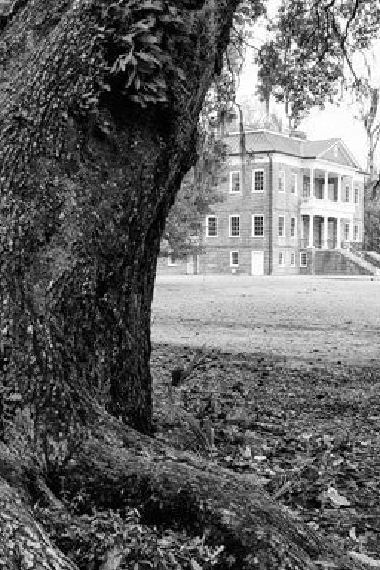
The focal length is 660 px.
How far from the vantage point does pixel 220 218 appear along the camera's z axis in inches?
2016

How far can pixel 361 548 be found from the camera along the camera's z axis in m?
3.68

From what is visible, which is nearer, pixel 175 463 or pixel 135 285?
pixel 175 463

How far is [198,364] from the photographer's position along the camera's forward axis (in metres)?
7.61

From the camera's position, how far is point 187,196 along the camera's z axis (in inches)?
872

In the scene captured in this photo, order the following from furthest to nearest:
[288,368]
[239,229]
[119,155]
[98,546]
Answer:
[239,229], [288,368], [119,155], [98,546]

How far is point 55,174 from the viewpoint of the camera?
3171 millimetres

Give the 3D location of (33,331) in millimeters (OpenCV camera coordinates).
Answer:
(-691, 204, 2884)

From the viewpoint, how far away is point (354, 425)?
6276 mm

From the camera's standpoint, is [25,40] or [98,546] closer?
[98,546]

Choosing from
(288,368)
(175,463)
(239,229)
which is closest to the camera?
(175,463)

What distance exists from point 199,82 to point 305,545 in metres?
2.45

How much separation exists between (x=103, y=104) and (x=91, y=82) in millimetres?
130

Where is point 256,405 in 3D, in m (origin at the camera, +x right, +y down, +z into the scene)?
(0.64, 1.20, 6.73)

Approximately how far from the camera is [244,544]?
245cm

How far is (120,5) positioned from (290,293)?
79.1 ft

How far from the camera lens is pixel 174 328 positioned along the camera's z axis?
1383 centimetres

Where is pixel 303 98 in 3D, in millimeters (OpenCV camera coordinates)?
(1899, -3160, 11344)

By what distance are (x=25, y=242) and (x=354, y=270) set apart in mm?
48574

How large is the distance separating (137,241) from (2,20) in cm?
154

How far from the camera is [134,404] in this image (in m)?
3.60

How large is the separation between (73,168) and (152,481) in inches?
60.4

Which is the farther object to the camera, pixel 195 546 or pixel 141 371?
pixel 141 371
